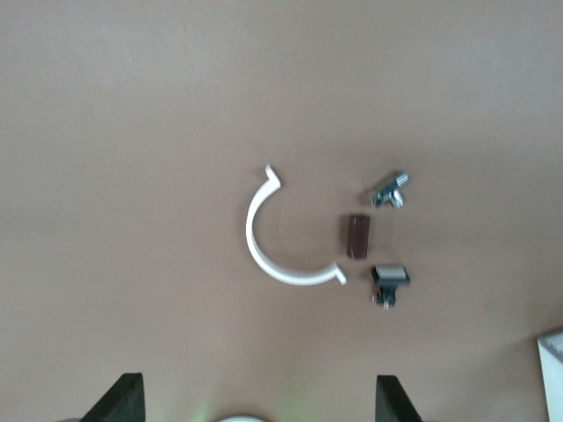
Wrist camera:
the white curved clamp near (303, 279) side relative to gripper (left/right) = right
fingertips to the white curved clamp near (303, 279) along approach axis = 41.6 centimetres
